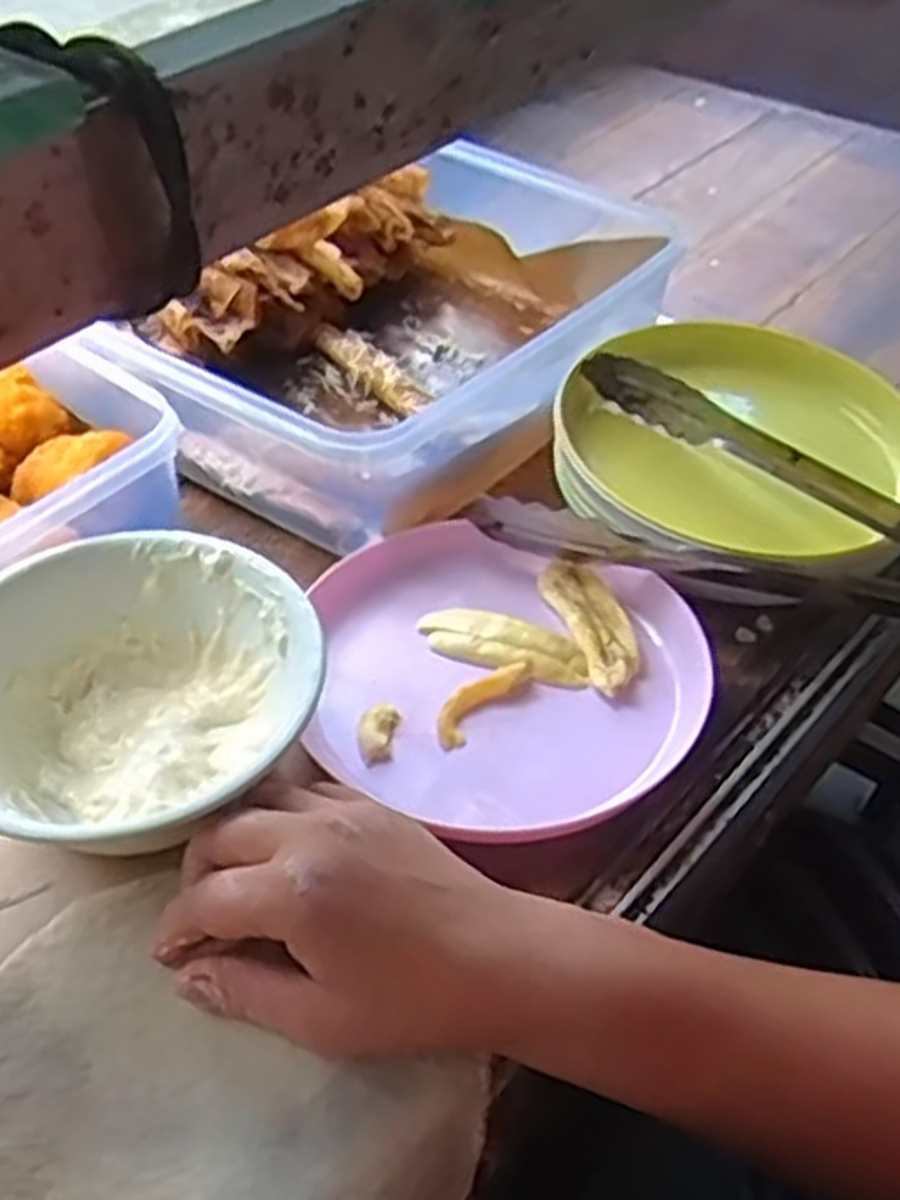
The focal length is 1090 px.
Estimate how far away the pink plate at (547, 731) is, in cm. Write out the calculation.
Edge pixels: (323, 682), (716, 682)
Real size ≈ 17.3 cm
Apparent size = 716 − 323 = 393 px
Distance = focal length × real size / apparent size = 1090 × 17.3 / 393 = 48.0 cm
